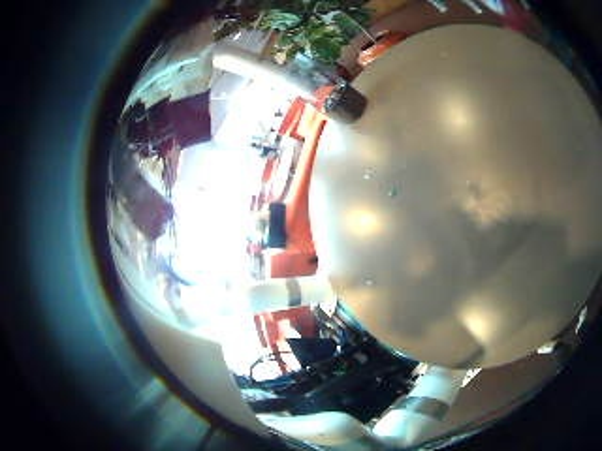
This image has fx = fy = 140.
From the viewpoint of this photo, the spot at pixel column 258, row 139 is 3.718 metres away.
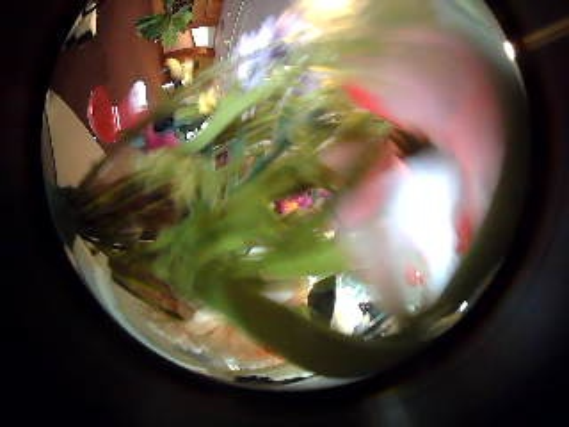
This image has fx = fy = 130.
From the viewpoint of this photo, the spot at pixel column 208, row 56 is 4.745 metres away.
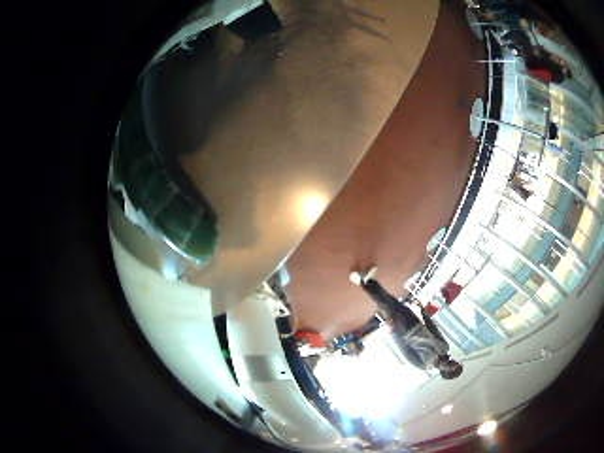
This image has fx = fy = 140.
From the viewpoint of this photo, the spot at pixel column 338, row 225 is 1.121 metres away.
